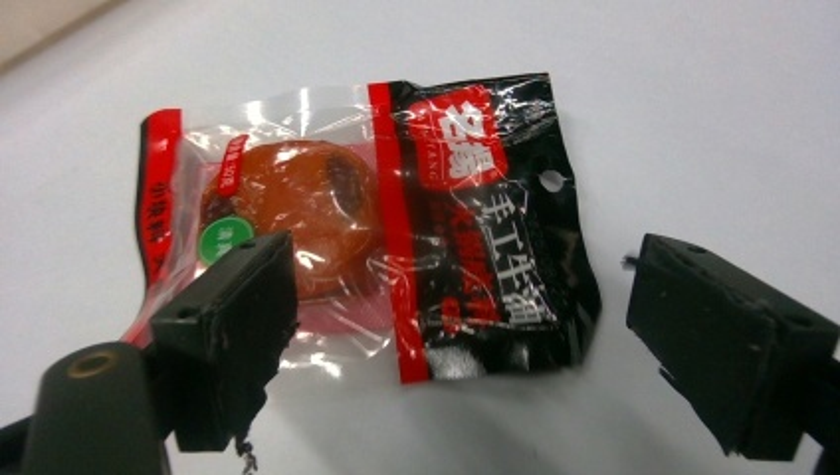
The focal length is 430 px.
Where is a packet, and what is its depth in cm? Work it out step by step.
Location: (413, 177)
Endpoints: (140, 245), (577, 222)
Size in the image = sqrt((577 - 140)**2 + (245 - 222)**2) = 438 px
True size ~ 14.9 cm
Distance = focal length * true size / size in the image = 430 * 14.9 / 438 = 14.6 cm
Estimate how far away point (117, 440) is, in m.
0.048
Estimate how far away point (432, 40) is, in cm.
20.2
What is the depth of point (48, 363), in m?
0.140
